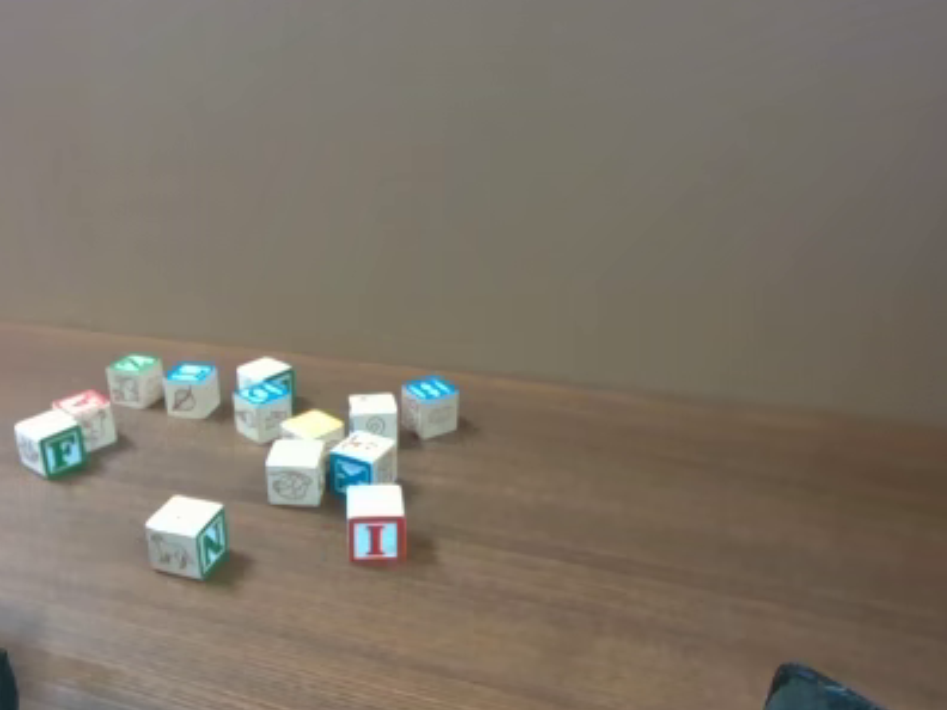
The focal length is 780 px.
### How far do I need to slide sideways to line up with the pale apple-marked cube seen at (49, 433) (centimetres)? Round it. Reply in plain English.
22 cm left, approximately.

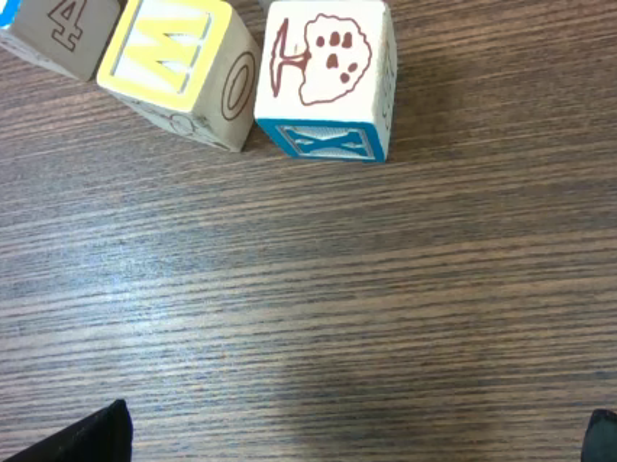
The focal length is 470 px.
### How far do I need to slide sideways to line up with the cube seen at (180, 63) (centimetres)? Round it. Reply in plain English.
5 cm left, approximately.

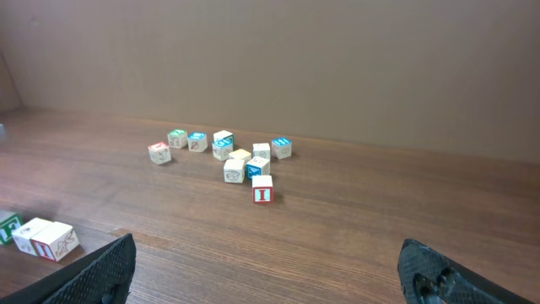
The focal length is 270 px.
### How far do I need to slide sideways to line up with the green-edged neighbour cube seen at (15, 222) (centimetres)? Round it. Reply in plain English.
32 cm left, approximately.

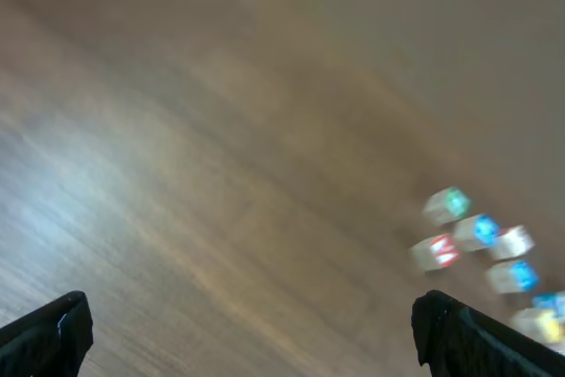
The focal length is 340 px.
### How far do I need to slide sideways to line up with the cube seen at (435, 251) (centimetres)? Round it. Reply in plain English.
20 cm right, approximately.

